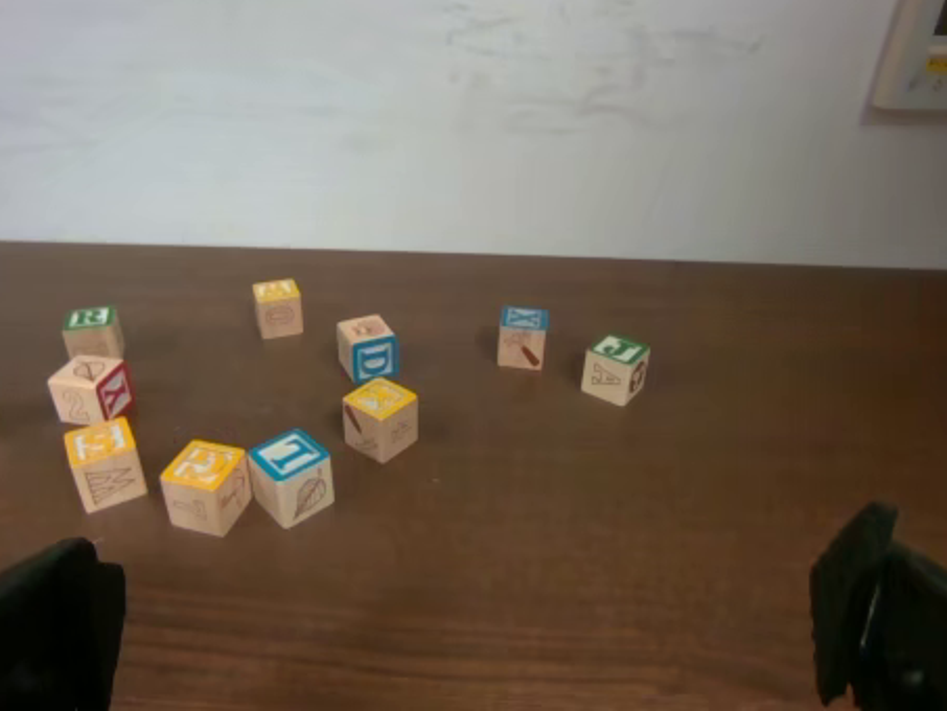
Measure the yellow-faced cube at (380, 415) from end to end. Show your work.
Actual span ≈ 4.6 cm
Opposite edges: (380, 379), (380, 461)
Span in the image = 461 - 379 = 82 px
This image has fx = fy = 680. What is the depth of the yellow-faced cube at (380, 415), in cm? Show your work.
Distance = focal length * actual span / span in the image = 680 * 4.6 / 82 = 38.1 cm
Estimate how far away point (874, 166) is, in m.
0.588
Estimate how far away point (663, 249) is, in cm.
63.3
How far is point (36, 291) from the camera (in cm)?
55.5
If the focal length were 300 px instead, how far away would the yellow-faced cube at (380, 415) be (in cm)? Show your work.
Distance = focal length * actual span / span in the image = 300 * 4.6 / 82 = 16.8 cm
